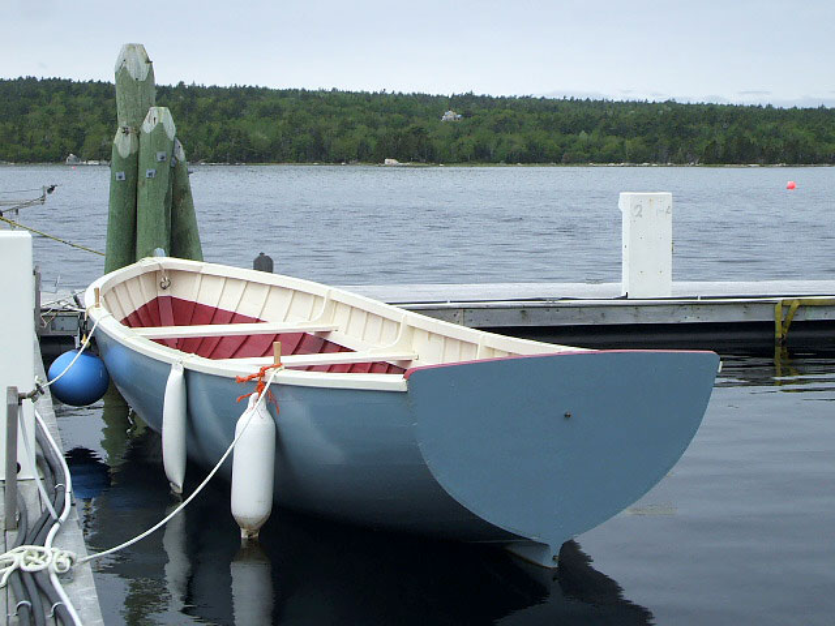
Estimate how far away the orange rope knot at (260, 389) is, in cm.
659.4
